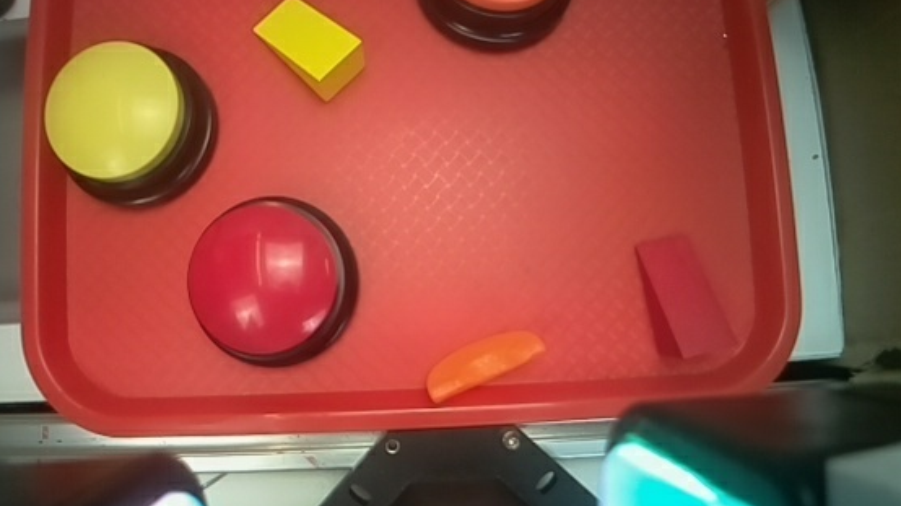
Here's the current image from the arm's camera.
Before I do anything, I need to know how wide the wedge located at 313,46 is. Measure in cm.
~3.5cm

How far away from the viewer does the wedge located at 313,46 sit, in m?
~0.285m

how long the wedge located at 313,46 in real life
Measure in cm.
~5.9cm

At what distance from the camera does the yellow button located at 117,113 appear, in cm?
~26.5cm

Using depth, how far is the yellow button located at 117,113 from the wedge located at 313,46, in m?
~0.107m

